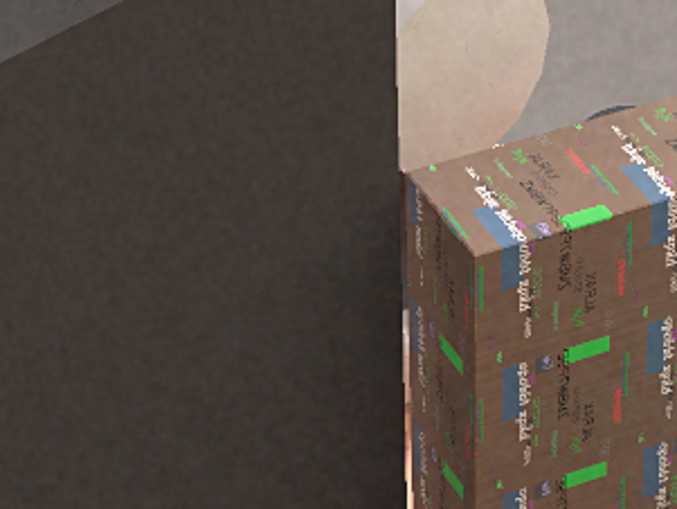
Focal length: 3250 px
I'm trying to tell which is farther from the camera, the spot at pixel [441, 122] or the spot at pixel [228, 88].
That would be the spot at pixel [441, 122].
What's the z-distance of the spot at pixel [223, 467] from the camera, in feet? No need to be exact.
Looks like 4ft.
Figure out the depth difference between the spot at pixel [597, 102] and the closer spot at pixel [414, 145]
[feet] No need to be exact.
Around 5ft, I think.
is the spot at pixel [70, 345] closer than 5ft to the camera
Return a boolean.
true
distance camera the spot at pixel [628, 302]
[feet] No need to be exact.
It's roughly 4ft from the lens.
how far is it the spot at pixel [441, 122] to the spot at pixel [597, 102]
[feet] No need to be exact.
Just about 5ft.
